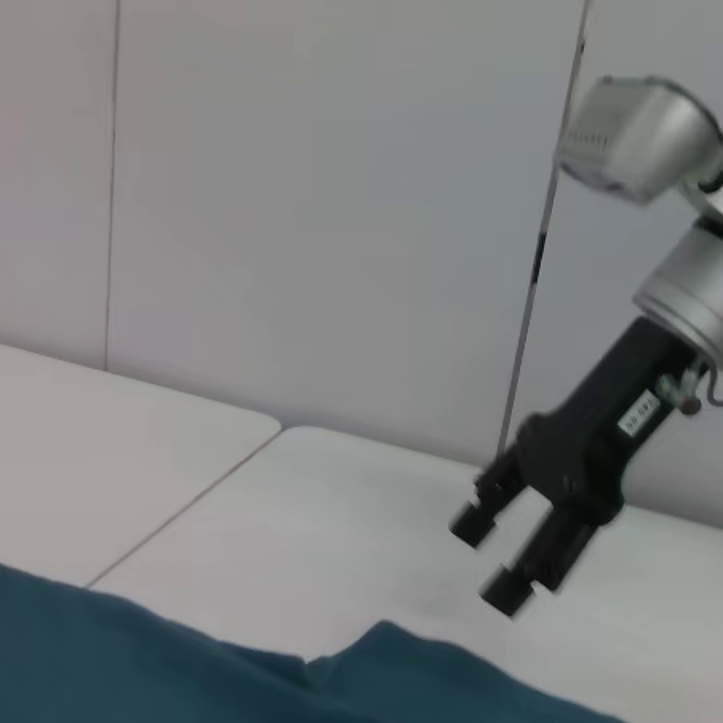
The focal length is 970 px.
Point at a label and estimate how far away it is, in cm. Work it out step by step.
Location: (647, 403)
Edges: (624, 432), (655, 395)
Size in pixels = √((655 − 624)² + (432 − 395)²) = 48 px
Physical size ≈ 2.3 cm
Depth = focal length × physical size ÷ size in pixels = 970 × 2.3 ÷ 48 = 46.5 cm
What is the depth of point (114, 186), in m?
0.88
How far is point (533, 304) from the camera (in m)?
0.81
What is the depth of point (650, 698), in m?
0.56
